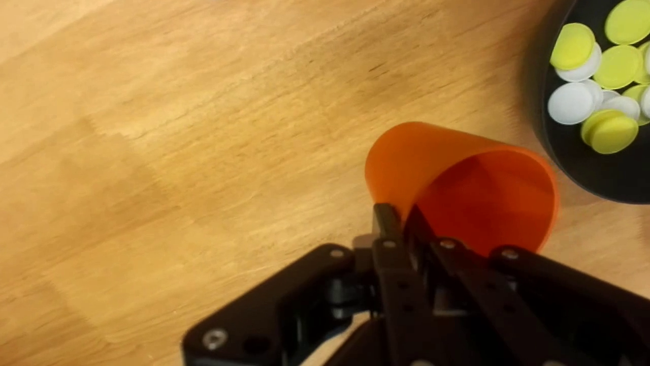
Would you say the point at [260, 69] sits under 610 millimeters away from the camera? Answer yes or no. yes
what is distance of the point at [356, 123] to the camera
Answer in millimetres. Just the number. 289
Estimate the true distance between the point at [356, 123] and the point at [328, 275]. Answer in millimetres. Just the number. 194
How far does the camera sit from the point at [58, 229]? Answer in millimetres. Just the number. 323
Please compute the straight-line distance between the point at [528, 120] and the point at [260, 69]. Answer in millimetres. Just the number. 208
